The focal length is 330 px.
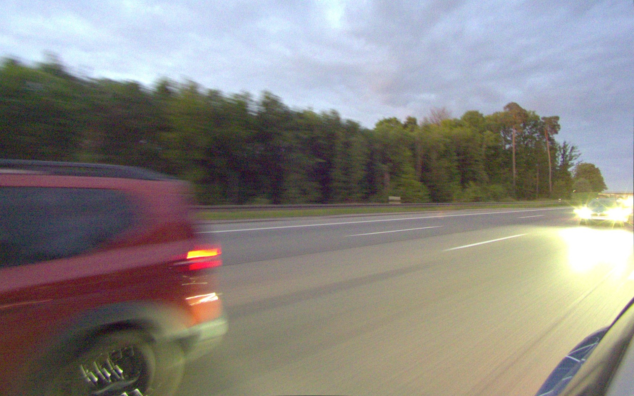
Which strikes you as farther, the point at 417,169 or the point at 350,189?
the point at 417,169

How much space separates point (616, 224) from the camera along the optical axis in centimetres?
1808

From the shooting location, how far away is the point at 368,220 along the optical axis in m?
18.9

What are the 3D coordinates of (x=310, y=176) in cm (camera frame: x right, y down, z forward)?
(-29, -262, 5136)

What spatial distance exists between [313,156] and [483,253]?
42599 millimetres

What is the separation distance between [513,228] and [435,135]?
56.8m

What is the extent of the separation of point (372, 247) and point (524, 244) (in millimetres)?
4913

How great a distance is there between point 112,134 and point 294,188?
21.9 metres

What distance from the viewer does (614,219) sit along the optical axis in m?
17.4

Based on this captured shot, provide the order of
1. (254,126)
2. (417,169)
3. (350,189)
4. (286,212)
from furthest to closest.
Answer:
1. (417,169)
2. (350,189)
3. (254,126)
4. (286,212)

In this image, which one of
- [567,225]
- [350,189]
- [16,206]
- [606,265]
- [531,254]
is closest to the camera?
[16,206]

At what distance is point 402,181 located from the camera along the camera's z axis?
58186 mm

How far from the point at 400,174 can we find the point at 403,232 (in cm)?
5111

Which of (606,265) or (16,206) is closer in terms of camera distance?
(16,206)

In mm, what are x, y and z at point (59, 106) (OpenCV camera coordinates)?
(-23196, -7780, 30003)

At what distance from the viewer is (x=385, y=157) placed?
2461 inches

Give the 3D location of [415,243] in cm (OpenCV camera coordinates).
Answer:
(312, 145, 996)

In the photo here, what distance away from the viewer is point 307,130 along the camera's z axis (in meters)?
49.1

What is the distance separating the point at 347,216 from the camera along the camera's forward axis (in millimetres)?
21575

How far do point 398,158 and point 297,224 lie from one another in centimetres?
4611

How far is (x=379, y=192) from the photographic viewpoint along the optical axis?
182ft

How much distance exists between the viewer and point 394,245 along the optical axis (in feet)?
31.6

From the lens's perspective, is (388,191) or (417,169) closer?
(388,191)
